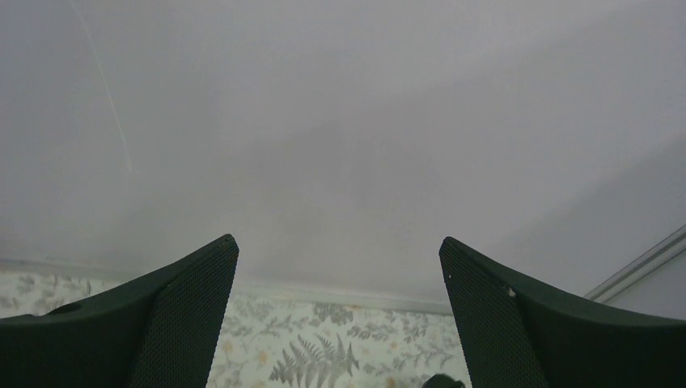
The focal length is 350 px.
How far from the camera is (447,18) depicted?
362 millimetres

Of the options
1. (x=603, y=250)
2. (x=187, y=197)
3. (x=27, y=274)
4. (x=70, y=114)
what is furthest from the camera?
(x=603, y=250)

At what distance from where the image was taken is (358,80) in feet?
1.307

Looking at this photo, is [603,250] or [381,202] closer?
[381,202]

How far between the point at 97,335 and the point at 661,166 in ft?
2.397

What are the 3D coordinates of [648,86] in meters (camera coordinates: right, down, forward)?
(0.389, -0.143, 0.441)

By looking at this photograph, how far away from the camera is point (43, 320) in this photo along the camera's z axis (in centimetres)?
5.4

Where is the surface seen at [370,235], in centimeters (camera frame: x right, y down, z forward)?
(4.4, 6.4, 58.8)

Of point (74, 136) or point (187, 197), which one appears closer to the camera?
point (74, 136)

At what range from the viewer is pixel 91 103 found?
0.387m

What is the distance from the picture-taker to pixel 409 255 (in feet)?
2.091

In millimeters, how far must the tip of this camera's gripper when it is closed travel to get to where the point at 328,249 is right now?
459

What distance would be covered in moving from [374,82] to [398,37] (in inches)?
2.12

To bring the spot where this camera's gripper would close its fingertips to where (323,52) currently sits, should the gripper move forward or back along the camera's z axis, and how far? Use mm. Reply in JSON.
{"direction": "forward", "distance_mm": 223}

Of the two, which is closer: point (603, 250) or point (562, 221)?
point (562, 221)

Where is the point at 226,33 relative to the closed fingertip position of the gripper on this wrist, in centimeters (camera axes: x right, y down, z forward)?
(-11.8, -18.5, 20.1)

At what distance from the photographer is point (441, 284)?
0.718 m

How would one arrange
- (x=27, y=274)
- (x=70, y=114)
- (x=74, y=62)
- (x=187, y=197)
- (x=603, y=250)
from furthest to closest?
(x=603, y=250)
(x=27, y=274)
(x=187, y=197)
(x=70, y=114)
(x=74, y=62)

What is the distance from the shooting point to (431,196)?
53.7 cm

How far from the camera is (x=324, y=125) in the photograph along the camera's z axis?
0.436m

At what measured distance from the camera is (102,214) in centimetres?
50.0

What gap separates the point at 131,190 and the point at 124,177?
0.077 ft

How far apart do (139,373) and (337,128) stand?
1.270 feet

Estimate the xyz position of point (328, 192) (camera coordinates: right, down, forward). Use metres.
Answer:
(-0.025, -0.007, 0.513)

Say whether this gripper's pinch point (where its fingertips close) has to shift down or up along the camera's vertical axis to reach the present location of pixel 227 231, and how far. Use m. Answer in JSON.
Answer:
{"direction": "down", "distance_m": 0.035}

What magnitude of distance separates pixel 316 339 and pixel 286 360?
0.066m

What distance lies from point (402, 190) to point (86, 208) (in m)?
0.456
